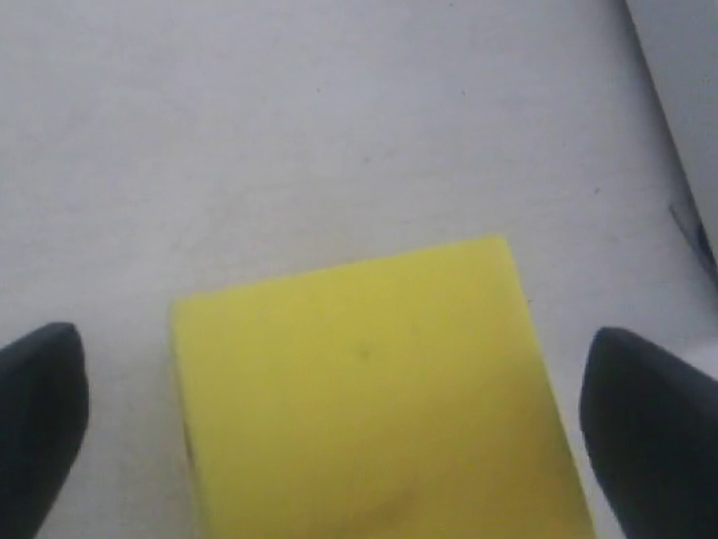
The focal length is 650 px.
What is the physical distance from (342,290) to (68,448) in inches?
2.14

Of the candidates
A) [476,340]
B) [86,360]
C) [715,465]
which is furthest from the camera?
[86,360]

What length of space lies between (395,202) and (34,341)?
0.340 feet

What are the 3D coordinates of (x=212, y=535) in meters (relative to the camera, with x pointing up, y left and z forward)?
(-0.038, 0.021, 0.096)

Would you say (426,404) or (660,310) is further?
(660,310)

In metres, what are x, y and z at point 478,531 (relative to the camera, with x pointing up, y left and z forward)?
(-0.041, -0.019, 0.105)

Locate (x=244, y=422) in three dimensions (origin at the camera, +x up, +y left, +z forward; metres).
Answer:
(-0.023, 0.017, 0.100)

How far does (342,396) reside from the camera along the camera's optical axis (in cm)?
10.5

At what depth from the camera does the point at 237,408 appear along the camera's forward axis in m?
0.10

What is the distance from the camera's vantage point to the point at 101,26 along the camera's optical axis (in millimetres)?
174

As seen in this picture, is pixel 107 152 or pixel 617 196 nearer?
pixel 107 152

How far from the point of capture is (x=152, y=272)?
0.16m

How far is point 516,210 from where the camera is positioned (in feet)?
0.63

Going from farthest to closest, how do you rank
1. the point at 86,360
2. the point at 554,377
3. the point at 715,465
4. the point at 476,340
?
1. the point at 554,377
2. the point at 86,360
3. the point at 476,340
4. the point at 715,465

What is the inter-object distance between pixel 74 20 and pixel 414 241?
111 mm

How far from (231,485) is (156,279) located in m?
0.08

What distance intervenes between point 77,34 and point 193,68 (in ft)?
0.10

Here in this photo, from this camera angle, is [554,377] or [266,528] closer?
[266,528]

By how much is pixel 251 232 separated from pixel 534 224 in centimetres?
8.3

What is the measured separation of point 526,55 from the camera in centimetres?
20.6

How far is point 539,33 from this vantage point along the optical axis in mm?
209

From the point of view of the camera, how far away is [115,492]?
0.490ft

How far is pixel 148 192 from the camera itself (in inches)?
6.56
